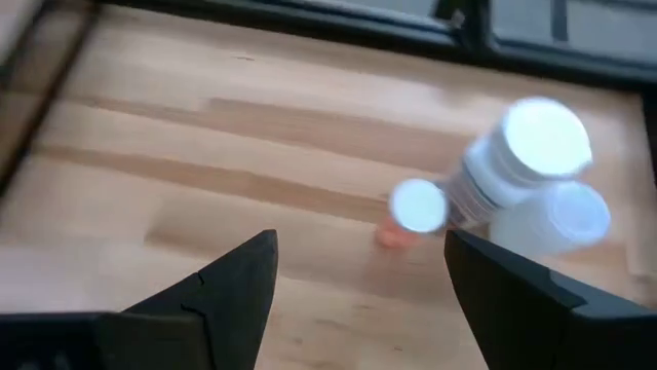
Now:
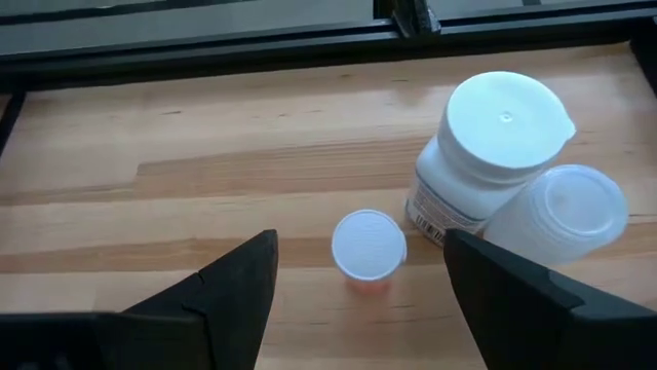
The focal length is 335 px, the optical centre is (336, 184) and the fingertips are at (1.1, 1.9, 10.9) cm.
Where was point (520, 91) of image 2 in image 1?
[563, 120]
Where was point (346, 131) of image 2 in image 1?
[397, 113]
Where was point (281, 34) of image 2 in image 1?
[356, 14]
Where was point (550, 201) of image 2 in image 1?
[557, 208]
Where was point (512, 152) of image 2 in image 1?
[545, 162]
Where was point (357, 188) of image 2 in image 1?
[398, 164]
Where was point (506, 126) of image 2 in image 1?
[545, 143]
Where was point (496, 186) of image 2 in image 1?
[523, 184]
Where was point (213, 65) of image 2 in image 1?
[290, 24]
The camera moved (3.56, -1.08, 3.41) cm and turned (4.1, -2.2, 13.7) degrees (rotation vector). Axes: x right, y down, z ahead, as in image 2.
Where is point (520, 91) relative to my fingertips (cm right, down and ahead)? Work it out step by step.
Match in image 1: (563, 120)
Lens distortion: small
Corrected for the turn = (563, 120) rotated by (-4.1, 2.2, -13.7) degrees = (559, 89)
Shift in x = 559 - 520 = 39 px
Pixels from centre = 559 - 336 = 223 px
Depth = (focal length · move right - pixels from centre · move ahead) / shift = (335 · 3.56 - 223 · 3.41) / 39 = (1192.6 - 760.43) / 39 = 432.17 / 39 = 11.1 cm
Right of the camera = (x - centre x) · depth / focal length = (520 - 336) · 11.1 / 335 = 6.1 cm
Down from the camera = (y - centre y) · depth / focal length = (91 - 184) · 11.1 / 335 = -3.1 cm
Offset = (right, down, depth) - fingertips = (6.1, -3.1, 11.1) - (1.1, 1.9, 10.9) = (5.0, -5.0, 0.2) cm
Would closing now pinch that exact spot? no
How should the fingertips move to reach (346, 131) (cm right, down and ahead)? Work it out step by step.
Match in image 1: (397, 113)
Lens distortion: small
Corrected for the turn = (397, 113) rotated by (-4.1, 2.2, -13.7) degrees = (394, 123)
Shift in x = 394 - 346 = 48 px
Pixels from centre = 394 - 336 = 58 px
Depth = (focal length · move right - pixels from centre · move ahead) / shift = (335 · 3.56 - 58 · 3.41) / 48 = (1192.6 - 197.78) / 48 = 994.82 / 48 = 20.7 cm
Right of the camera = (x - centre x) · depth / focal length = (346 - 336) · 20.7 / 335 = 0.6 cm
Down from the camera = (y - centre y) · depth / focal length = (131 - 184) · 20.7 / 335 = -3.3 cm
Offset = (right, down, depth) - fingertips = (0.6, -3.3, 20.7) - (1.1, 1.9, 10.9) = (-0.5, -5.2, 9.8) cm
Would closing now pinch that exact spot? no
